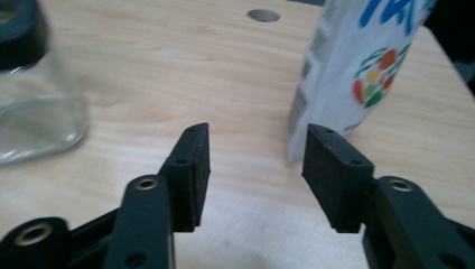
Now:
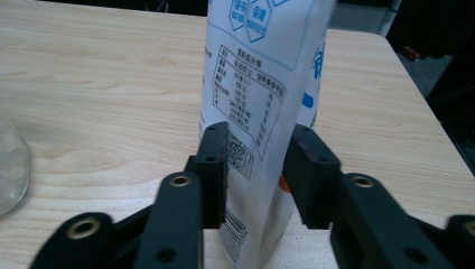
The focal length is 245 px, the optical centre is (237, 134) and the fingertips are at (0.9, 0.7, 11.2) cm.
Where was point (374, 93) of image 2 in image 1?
[417, 80]
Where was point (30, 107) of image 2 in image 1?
[79, 60]
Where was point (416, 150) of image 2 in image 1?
[459, 136]
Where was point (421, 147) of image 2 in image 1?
[465, 134]
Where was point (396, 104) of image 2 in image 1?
[437, 92]
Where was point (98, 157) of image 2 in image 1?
[146, 110]
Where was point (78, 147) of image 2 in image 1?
[128, 100]
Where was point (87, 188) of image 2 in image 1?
[139, 137]
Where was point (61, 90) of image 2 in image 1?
[107, 47]
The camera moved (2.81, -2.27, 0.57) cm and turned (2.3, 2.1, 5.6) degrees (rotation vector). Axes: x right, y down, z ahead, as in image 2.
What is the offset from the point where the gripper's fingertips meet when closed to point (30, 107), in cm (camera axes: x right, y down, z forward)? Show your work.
In image 1: (79, 60)
Lens distortion: small
Without the rotation = (79, 60) rotated by (-2.3, -2.1, -5.6) degrees = (62, 85)
Parallax in x = 62 - 30 = 32 px
Pixels from centre = 62 - 237 = -175 px
Depth = (focal length * move right - pixels from centre * move ahead) / parallax = (245 * 2.81 - (-175) * 0.57) / 32 = (688.45 - (-99.75)) / 32 = 788.2 / 32 = 24.6 cm
Right of the camera ≈ -21.0 cm
Down from the camera ≈ -2.8 cm
From the fingertips = (right, down, depth) - fingertips = (-21.0, -2.8, 24.6) - (0.9, 0.7, 11.2) = (-21.9, -3.5, 13.4) cm
Between the fingers? no
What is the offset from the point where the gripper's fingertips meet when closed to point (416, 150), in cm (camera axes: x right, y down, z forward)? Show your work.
In image 1: (459, 136)
Lens distortion: small
Without the rotation = (459, 136) rotated by (-2.3, -2.1, -5.6) degrees = (443, 125)
Parallax in x = 443 - 416 = 27 px
Pixels from centre = 443 - 237 = 206 px
Depth = (focal length * move right - pixels from centre * move ahead) / parallax = (245 * 2.81 - 206 * 0.57) / 27 = (688.45 - 117.42) / 27 = 571.03 / 27 = 21.1 cm
Right of the camera ≈ 15.6 cm
Down from the camera ≈ 1.4 cm
From the fingertips = (right, down, depth) - fingertips = (15.6, 1.4, 21.1) - (0.9, 0.7, 11.2) = (14.7, 0.7, 9.9) cm
Between the fingers? no
